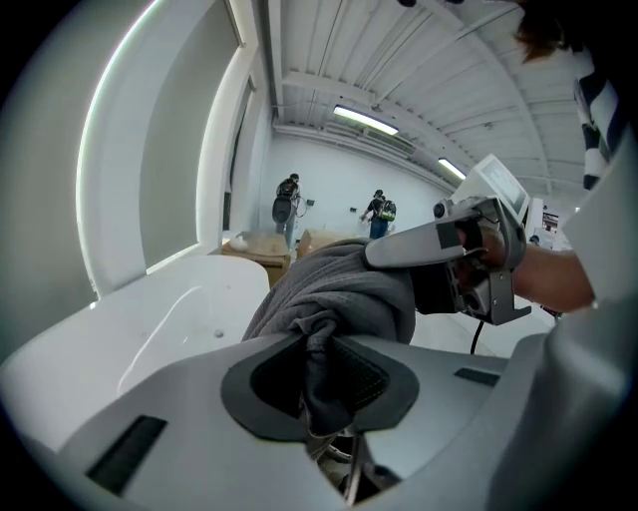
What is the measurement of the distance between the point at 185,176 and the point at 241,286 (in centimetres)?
92.8

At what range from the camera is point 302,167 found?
3.001 m

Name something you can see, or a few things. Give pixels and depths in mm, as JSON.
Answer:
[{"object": "cloth", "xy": [334, 289], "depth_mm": 118}]

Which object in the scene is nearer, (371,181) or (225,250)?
(225,250)

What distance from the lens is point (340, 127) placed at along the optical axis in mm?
2540

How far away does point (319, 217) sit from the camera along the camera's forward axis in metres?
3.404

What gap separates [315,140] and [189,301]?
3.604 metres

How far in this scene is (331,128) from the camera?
255.2 cm

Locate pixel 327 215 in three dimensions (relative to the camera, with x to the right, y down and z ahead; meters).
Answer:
(0.302, -0.947, 3.414)

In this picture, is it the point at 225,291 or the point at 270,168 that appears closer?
the point at 225,291

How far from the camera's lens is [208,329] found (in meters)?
0.713

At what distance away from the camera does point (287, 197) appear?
6.880 ft

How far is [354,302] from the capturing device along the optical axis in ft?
0.351

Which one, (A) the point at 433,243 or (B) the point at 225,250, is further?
(B) the point at 225,250

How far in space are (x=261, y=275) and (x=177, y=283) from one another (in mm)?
491

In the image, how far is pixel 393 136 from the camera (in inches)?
93.40

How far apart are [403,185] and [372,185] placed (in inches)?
36.87

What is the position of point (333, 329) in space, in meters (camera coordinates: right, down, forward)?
(0.014, 0.054, 0.101)
